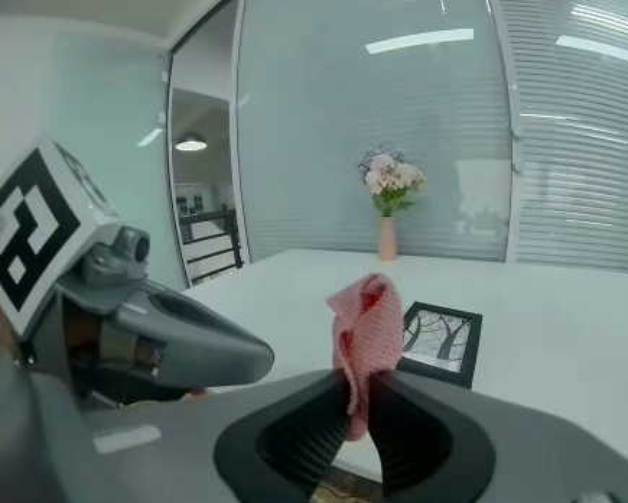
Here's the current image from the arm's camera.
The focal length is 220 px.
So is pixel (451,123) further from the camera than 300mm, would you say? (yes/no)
yes

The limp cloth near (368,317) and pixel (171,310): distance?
Around 138mm, point to point.

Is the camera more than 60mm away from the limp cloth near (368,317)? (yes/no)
yes

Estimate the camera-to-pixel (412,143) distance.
Looks like 573mm.

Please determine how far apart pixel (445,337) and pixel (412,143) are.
Somewhere around 568mm.

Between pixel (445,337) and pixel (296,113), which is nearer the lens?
The nearer one is pixel (445,337).

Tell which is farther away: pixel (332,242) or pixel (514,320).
Pixel (332,242) is the more distant one.

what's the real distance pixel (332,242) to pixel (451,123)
Estimated: 561mm.

